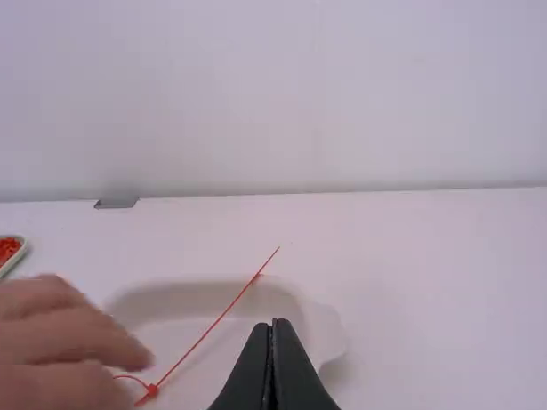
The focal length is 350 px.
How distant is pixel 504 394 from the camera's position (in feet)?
0.916

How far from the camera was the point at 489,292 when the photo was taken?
0.380m

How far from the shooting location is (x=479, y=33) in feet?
1.649

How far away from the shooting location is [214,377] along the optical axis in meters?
0.292

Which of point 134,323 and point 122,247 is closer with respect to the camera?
point 134,323

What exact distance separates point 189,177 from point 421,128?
39.0 cm

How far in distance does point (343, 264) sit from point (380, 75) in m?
0.295

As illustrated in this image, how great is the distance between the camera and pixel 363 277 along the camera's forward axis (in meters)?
0.404

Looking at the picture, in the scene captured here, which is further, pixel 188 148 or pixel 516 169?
pixel 516 169

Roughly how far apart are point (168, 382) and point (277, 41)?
17.59 inches

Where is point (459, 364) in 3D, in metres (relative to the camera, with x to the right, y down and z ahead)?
(0.164, 0.140, 0.303)

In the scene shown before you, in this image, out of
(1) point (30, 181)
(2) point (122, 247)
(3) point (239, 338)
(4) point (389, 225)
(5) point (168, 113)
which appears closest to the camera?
(3) point (239, 338)

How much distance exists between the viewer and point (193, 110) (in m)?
0.540

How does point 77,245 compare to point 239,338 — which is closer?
point 239,338

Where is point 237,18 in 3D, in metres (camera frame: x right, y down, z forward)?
(-0.049, -0.258, 0.484)

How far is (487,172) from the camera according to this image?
607 millimetres

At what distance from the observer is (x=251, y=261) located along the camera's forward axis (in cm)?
43.3

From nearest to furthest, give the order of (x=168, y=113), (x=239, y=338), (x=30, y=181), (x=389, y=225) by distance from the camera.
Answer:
1. (x=239, y=338)
2. (x=389, y=225)
3. (x=168, y=113)
4. (x=30, y=181)

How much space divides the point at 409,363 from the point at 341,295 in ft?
0.317

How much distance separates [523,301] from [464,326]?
8.5 cm

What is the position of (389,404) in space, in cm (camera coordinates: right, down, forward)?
(9.2, 15.9, 27.3)

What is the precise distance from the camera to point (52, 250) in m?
0.455

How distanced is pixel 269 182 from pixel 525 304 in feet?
1.270
